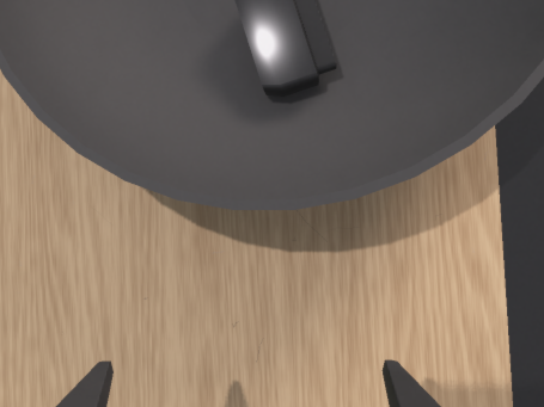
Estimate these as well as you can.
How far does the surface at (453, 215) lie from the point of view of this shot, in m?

The estimated depth of the surface at (453, 215) from the camera is 0.191 metres.

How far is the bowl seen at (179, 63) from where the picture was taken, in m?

Along the camera's viewing axis, the bowl seen at (179, 63) is 0.195 metres out.

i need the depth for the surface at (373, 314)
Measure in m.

The surface at (373, 314) has a depth from the camera of 0.193 metres.

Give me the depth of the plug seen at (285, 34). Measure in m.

The depth at the plug seen at (285, 34) is 0.179 metres.

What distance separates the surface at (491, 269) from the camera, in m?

The surface at (491, 269) is at a depth of 0.190 metres.

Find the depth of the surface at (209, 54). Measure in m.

From the lens, the surface at (209, 54) is about 0.196 metres away.

